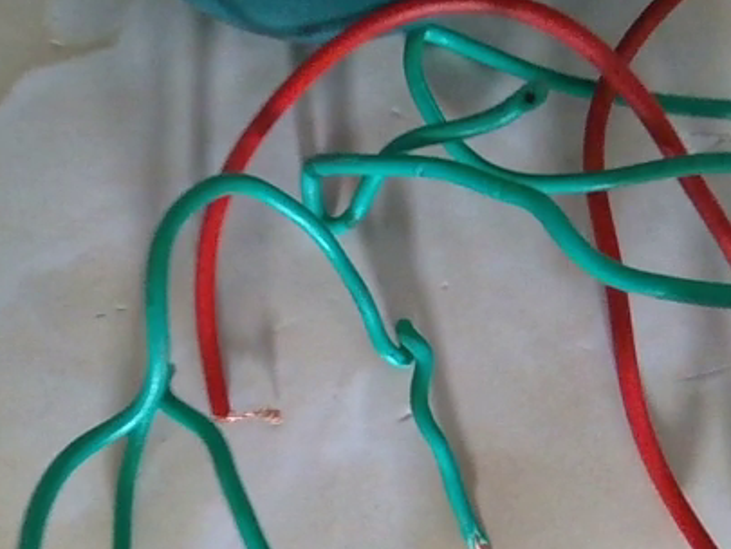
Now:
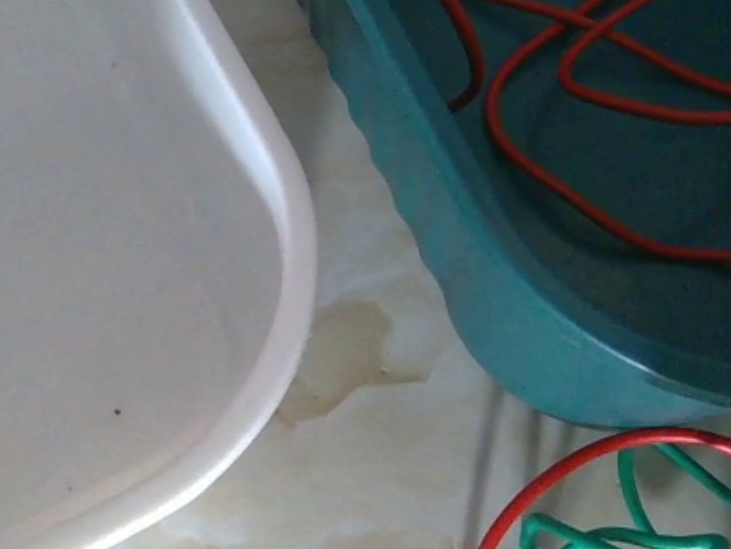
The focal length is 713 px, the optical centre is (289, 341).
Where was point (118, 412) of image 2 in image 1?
out of view
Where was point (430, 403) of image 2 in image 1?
[128, 70]
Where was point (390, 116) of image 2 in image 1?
out of view
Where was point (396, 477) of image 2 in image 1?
[100, 177]
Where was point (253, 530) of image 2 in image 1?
out of view
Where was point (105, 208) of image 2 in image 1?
out of view
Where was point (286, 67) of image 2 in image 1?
out of view
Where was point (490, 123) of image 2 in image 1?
out of view
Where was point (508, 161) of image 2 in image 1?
out of view
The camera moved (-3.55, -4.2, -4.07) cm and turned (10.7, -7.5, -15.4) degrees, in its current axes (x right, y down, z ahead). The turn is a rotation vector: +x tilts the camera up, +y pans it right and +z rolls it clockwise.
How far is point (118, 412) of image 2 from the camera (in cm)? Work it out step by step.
Match in image 1: out of view, so can't triangulate
Depth ≈ 17.2 cm
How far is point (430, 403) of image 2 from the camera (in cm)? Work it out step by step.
Match in image 1: (128, 70)
Lens distortion: small
Corrected for the turn = (128, 70) rotated by (-10.7, 7.5, 15.4) degrees = (284, 197)
Parallax in y = 197 - 403 = -206 px
Pixels from centre = 197 - 341 = -144 px
Depth = (focal length × move down - pixels from centre × move ahead) / parallax = (713 × (-4.2) - (-144) × (-4.07)) / (-206) = (-2994.6 - 586.08) / (-206) = -3580.68 / (-206) = 17.4 cm
